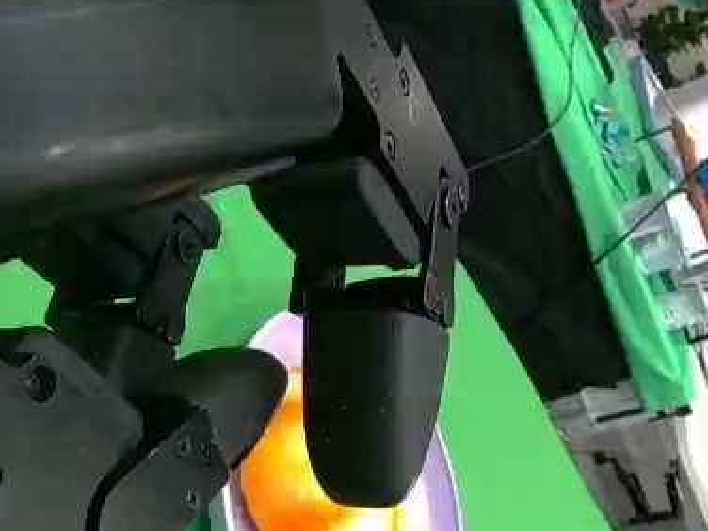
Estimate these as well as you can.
[request] i need the depth for the spot at pixel <499, 91>
Answer in cm.
[reply] 89.1 cm
[request] How far does the spot at pixel <292, 353> lie from the point of view of this shot? Answer in cm.
[reply] 37.0 cm
[request] Tell me the distance from the viewpoint to the spot at pixel <577, 379>. Answer in cm.
[reply] 103.6 cm
[request] checking depth order, the spot at pixel <285, 488> or the spot at pixel <656, 370> nearer the camera?
[reply] the spot at pixel <285, 488>
[request] closest to cam between the spot at pixel <644, 315> and the spot at pixel <492, 356>?
[reply] the spot at pixel <492, 356>
[request] how far the spot at pixel <492, 356> from the spot at pixel <577, 379>
Answer in cm.
[reply] 43.7 cm
